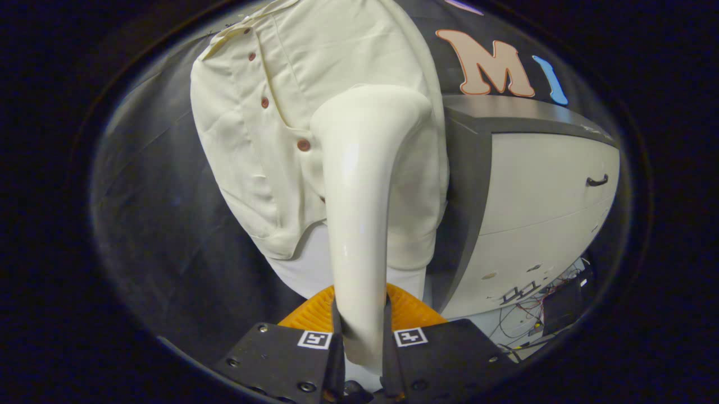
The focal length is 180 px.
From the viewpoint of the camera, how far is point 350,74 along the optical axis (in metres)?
0.131

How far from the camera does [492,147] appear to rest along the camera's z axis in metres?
0.126

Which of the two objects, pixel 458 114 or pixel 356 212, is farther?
pixel 458 114

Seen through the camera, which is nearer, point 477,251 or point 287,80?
point 287,80

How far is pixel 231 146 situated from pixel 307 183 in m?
0.148

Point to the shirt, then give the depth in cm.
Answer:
(253,140), 19.3 cm

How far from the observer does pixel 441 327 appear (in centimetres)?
6.3

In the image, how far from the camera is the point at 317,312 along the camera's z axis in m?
0.093

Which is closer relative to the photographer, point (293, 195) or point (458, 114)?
point (458, 114)

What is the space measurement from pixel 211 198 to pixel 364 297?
1.706ft

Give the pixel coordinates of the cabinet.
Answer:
(539, 191)

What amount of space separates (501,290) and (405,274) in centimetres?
38.1

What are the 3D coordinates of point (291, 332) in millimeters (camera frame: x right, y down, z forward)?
(-34, 66, 62)

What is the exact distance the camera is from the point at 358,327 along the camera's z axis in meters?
0.093

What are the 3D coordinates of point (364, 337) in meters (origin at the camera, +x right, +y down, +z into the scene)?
(0.000, 0.096, 0.092)

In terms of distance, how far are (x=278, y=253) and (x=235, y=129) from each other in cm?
26.0

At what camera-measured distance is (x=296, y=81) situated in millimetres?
141

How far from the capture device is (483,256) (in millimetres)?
242

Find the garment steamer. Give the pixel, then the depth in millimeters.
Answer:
(359, 224), 99 millimeters

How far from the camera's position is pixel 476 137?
124 mm
